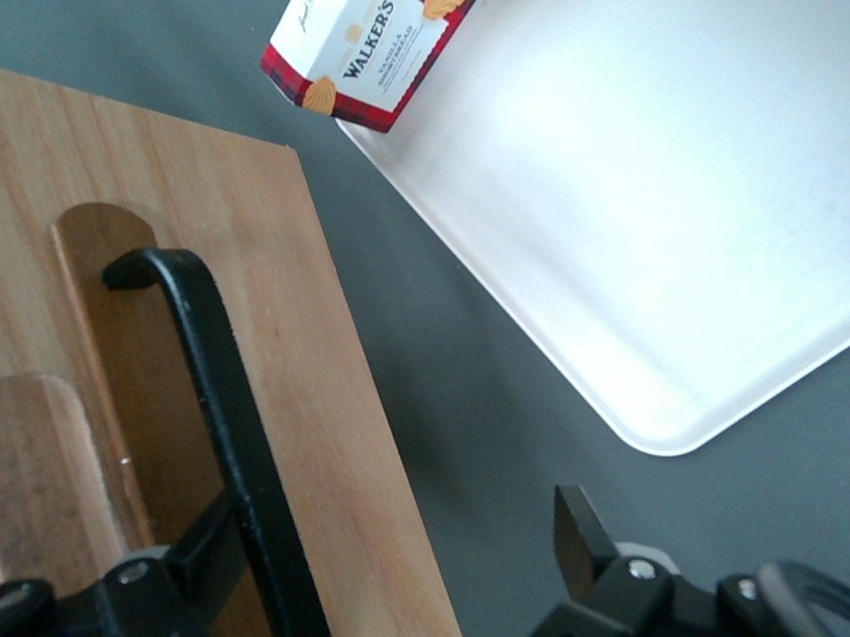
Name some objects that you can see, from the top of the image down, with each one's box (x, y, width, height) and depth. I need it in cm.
1. white plastic tray: [343, 0, 507, 455]; 31.9 cm
2. red white cookie box: [260, 0, 214, 131]; 33.1 cm

